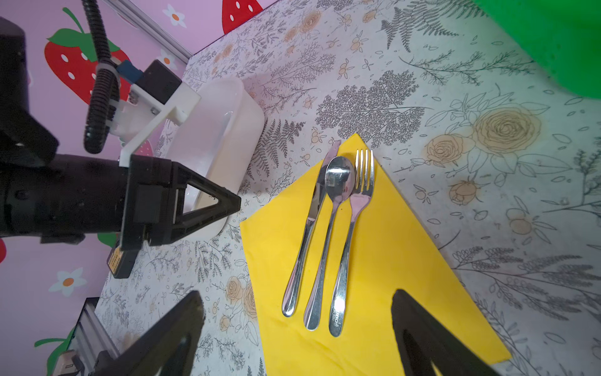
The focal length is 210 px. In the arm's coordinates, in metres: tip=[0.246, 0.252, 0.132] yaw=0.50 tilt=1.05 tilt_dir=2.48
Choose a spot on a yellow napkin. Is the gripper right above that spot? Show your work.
Yellow napkin: at (397, 259)
Where the gripper would land: (372, 297)
Error right in the picture: about 0.027 m
Error up in the picture: about 0.028 m
Picture right, in the arm's axes = (cos(yaw), sin(yaw)) = (cos(0.50), sin(0.50)) = (0.878, 0.479)
Picture up, in the arm's axes = (-sin(yaw), cos(yaw)) = (-0.479, 0.878)
Move = error right * picture right + error up * picture up = 0.027 * (0.878, 0.479) + 0.028 * (-0.479, 0.878) = (0.010, 0.038) m
Goal = tip + move = (0.246, 0.252) + (0.010, 0.038) = (0.256, 0.290) m
Distance to move = sqrt(0.010^2 + 0.038^2) = 0.039 m
Lined up (within 0.02 m)? 0.039 >= 0.02, so no
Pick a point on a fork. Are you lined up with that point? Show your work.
Fork: at (362, 195)
Where the gripper would land: (372, 297)
Error right in the picture: about 0.006 m (as if seen from straight overhead; perspective puts the point's pixel left of the landing spot)
Error up in the picture: about 0.088 m
Picture right, in the arm's axes = (cos(yaw), sin(yaw)) = (cos(0.50), sin(0.50)) = (0.878, 0.479)
Picture up, in the arm's axes = (-sin(yaw), cos(yaw)) = (-0.479, 0.878)
Move = error right * picture right + error up * picture up = 0.006 * (0.878, 0.479) + 0.088 * (-0.479, 0.878) = (-0.037, 0.080) m
Goal = tip + move = (0.246, 0.252) + (-0.037, 0.080) = (0.209, 0.332) m
Distance to move = sqrt((-0.037)^2 + 0.080^2) = 0.088 m
Lined up (within 0.02 m)? 0.088 >= 0.02, so no
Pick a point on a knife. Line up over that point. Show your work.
Knife: at (291, 294)
Where the gripper would land: (372, 297)
Error right in the picture: about -0.086 m
Error up in the picture: about 0.003 m
Picture right, in the arm's axes = (cos(yaw), sin(yaw)) = (cos(0.50), sin(0.50)) = (0.878, 0.479)
Picture up, in the arm's axes = (-sin(yaw), cos(yaw)) = (-0.479, 0.878)
Move = error right * picture right + error up * picture up = -0.086 * (0.878, 0.479) + 0.003 * (-0.479, 0.878) = (-0.077, -0.039) m
Goal = tip + move = (0.246, 0.252) + (-0.077, -0.039) = (0.169, 0.213) m
Distance to move = sqrt((-0.077)^2 + (-0.039)^2) = 0.086 m
Lined up before moving (within 0.02 m)? 0.086 >= 0.02, so no
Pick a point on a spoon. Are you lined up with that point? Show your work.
Spoon: at (341, 174)
Where the gripper would land: (372, 297)
Error right in the picture: about -0.008 m
Error up in the picture: about 0.107 m
Picture right, in the arm's axes = (cos(yaw), sin(yaw)) = (cos(0.50), sin(0.50)) = (0.878, 0.479)
Picture up, in the arm's axes = (-sin(yaw), cos(yaw)) = (-0.479, 0.878)
Move = error right * picture right + error up * picture up = -0.008 * (0.878, 0.479) + 0.107 * (-0.479, 0.878) = (-0.058, 0.090) m
Goal = tip + move = (0.246, 0.252) + (-0.058, 0.090) = (0.188, 0.342) m
Distance to move = sqrt((-0.058)^2 + 0.090^2) = 0.107 m
Lined up (within 0.02 m)? 0.107 >= 0.02, so no
